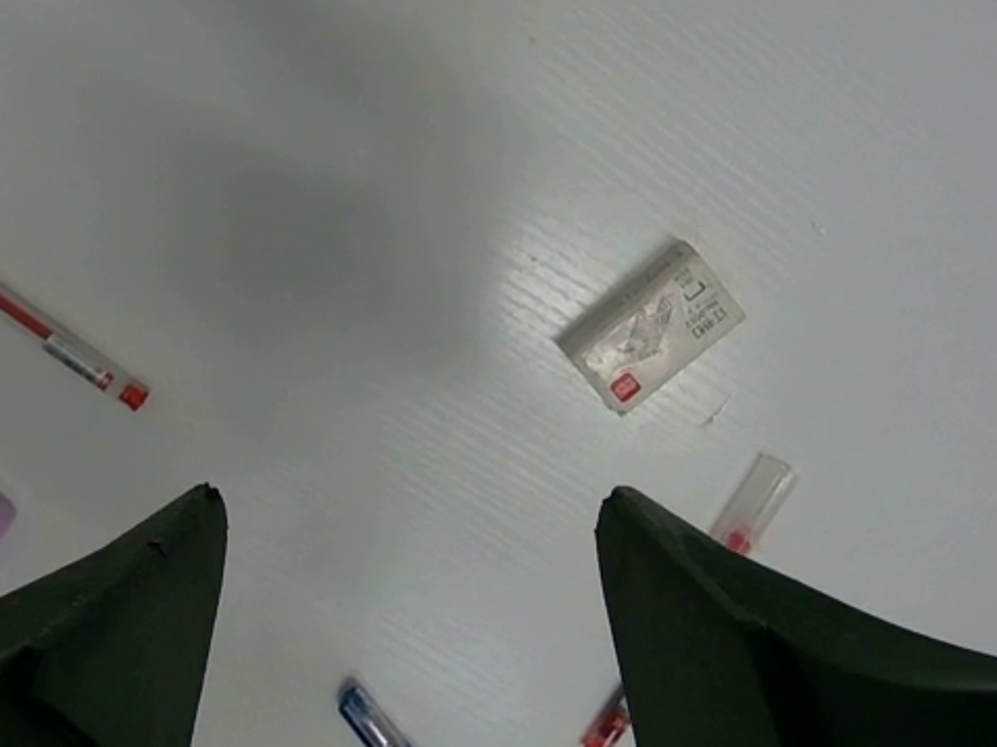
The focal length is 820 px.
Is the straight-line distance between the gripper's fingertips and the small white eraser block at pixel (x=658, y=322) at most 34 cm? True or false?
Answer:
True
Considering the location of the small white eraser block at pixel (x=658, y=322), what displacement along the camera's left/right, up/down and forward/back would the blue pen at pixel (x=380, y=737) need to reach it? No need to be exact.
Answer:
Right 10 cm, up 16 cm and back 5 cm
